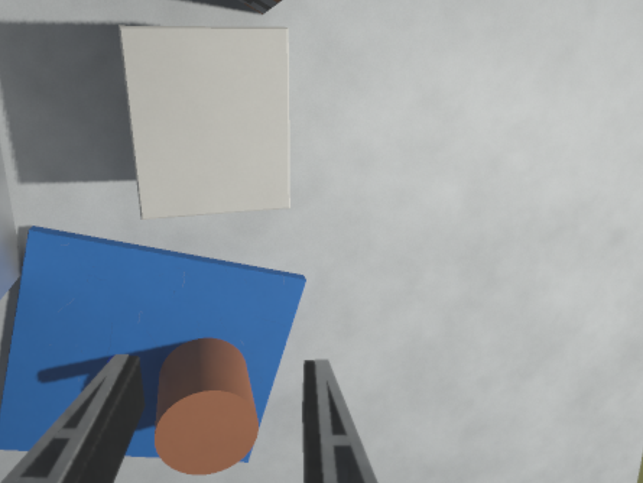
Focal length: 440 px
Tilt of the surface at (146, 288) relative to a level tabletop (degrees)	0 degrees
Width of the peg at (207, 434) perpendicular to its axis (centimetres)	5.4 centimetres
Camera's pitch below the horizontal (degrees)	63 degrees
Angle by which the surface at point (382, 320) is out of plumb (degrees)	90 degrees
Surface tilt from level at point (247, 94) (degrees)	0 degrees
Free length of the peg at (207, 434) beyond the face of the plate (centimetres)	4.9 centimetres
